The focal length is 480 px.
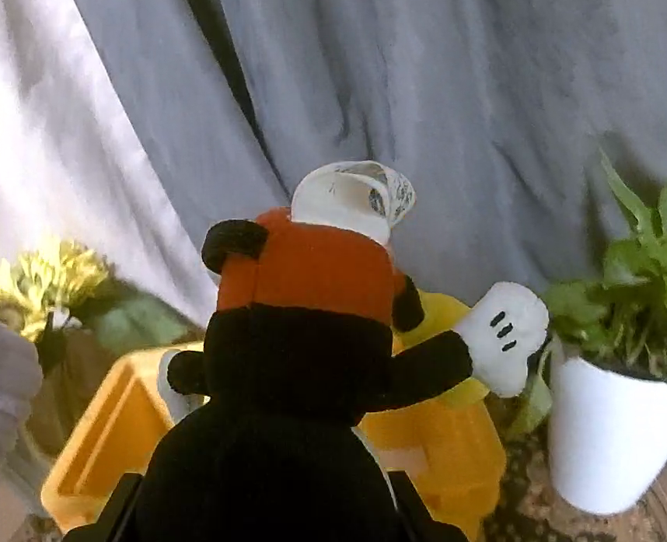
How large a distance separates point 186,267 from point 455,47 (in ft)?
1.204

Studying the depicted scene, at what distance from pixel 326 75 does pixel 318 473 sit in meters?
0.367

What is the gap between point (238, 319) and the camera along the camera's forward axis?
0.094m

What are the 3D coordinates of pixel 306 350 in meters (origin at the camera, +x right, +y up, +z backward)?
(-0.005, -0.015, -0.091)

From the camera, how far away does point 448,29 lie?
0.321m

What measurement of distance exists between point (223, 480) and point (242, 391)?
0.018 metres

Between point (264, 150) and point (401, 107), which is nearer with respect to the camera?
point (401, 107)

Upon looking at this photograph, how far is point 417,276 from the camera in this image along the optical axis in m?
0.425

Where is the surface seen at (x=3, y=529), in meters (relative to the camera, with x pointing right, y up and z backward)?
(-0.356, -0.272, -0.372)

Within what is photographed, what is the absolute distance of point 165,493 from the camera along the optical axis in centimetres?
8.3

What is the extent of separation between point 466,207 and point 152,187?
0.330m

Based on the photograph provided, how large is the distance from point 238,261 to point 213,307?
456mm

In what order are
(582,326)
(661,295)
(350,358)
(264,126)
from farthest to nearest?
(264,126) → (582,326) → (661,295) → (350,358)

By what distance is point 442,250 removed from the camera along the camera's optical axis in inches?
16.07

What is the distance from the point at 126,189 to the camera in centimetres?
47.3

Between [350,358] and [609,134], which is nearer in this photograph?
[350,358]

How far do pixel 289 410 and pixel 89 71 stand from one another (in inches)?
19.60

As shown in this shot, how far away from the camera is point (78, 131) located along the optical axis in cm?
42.6

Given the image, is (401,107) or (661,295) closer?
(661,295)

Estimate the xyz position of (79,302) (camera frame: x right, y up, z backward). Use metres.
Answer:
(-0.229, -0.023, -0.392)

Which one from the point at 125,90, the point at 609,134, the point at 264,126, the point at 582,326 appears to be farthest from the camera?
the point at 125,90

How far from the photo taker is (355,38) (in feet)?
1.262

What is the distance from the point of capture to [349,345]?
93 millimetres
